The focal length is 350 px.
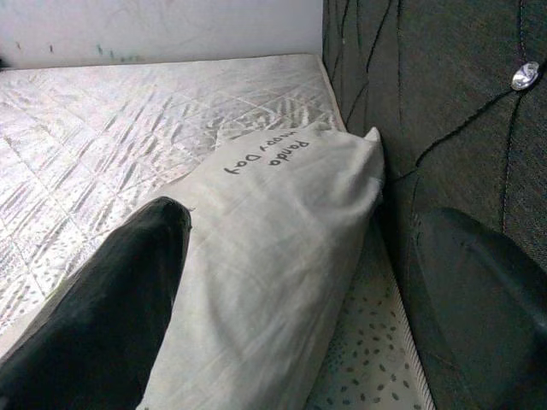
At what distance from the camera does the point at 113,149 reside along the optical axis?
33.42 inches

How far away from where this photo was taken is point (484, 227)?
82mm

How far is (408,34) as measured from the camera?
420 millimetres

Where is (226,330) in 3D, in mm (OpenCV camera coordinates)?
(-42, 113, 303)

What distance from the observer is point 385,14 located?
0.501 m

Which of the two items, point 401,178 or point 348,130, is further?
point 348,130

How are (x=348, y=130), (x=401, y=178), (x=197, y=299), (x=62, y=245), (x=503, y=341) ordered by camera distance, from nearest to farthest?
1. (x=503, y=341)
2. (x=197, y=299)
3. (x=401, y=178)
4. (x=62, y=245)
5. (x=348, y=130)

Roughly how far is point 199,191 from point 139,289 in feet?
1.249

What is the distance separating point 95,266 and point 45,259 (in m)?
0.635

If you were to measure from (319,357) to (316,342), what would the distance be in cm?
1.7

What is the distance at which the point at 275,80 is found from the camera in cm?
110.9

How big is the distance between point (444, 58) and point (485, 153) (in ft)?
0.385

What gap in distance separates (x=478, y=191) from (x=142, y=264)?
290mm

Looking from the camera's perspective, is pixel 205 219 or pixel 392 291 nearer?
pixel 205 219

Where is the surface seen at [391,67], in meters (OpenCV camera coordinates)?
(0.166, -0.191, 0.494)

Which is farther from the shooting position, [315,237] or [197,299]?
[315,237]

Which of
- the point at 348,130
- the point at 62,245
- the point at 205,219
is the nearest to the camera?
the point at 205,219

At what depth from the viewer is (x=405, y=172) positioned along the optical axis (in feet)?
1.490

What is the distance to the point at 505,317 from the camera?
65mm

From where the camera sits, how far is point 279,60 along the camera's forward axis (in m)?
1.242

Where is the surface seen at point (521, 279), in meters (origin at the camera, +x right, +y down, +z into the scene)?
(0.046, 0.015, 0.065)

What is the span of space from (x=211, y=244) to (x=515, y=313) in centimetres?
32.2

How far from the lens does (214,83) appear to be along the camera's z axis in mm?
1125
